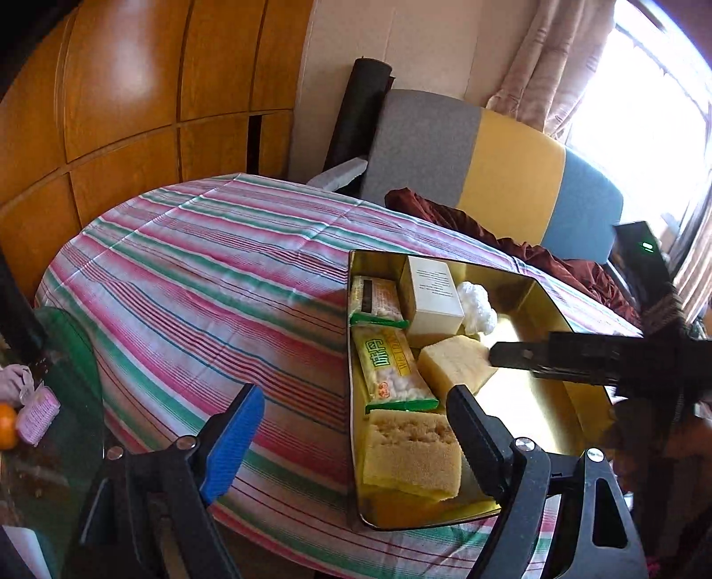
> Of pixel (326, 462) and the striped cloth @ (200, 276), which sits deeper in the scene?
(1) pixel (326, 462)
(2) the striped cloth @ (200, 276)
2
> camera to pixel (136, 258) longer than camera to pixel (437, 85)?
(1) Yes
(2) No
2
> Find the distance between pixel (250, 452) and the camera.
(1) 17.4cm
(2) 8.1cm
1
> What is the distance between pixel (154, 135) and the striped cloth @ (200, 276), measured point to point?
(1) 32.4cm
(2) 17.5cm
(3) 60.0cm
3
